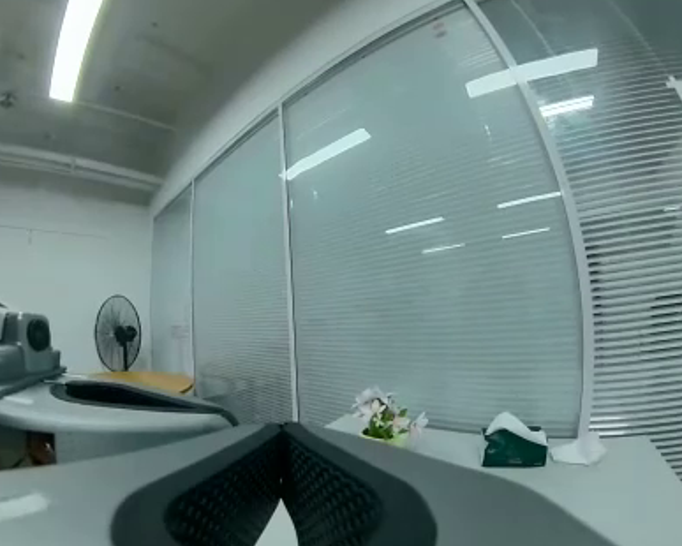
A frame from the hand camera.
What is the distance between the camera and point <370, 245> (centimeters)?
99.7

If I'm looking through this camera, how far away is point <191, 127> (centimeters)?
202.6

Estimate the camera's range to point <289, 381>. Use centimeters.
115.3

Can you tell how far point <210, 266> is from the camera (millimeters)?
1628

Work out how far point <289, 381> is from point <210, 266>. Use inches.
38.1

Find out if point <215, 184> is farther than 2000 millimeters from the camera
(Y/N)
N

